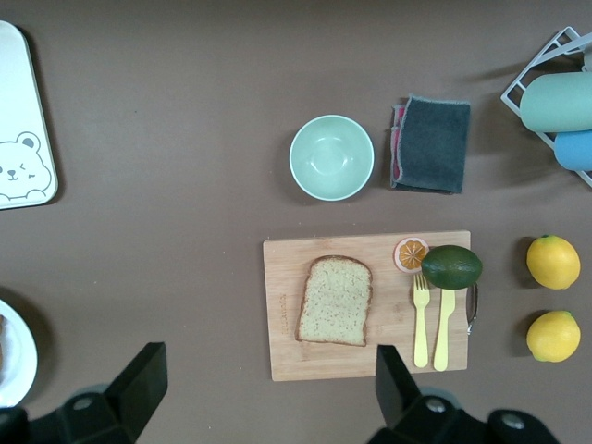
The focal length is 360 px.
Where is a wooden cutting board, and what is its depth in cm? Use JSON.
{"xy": [297, 361], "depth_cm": 59.5}
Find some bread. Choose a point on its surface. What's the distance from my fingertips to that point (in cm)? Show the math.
Where the fingertips would meet: pixel (274, 353), depth ~ 16.4 cm
Bread: pixel (338, 287), depth ~ 55.9 cm
Forward = object depth - fingertip depth = 55.9 - 16.4 = 39.5 cm
Right of the fingertips ~ 7.3 cm
Down from the fingertips ~ 3.9 cm
Distance = sqrt(forward**2 + right**2 + down**2) = sqrt(39.5**2 + 7.3**2 + 3.9**2) = 40.4 cm
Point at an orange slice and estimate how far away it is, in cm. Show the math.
Location: (412, 250)
Opposite edges: (403, 270), (416, 237)
Apparent span = sqrt((416 - 403)**2 + (270 - 237)**2) = 35 px
Physical span ~ 5.6 cm
Distance = focal length * physical span / apparent span = 360 * 5.6 / 35 = 57.6 cm
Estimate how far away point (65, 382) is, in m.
0.60
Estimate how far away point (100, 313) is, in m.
0.59
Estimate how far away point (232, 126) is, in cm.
55.2
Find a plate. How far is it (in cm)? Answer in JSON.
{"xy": [19, 351], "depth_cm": 57.6}
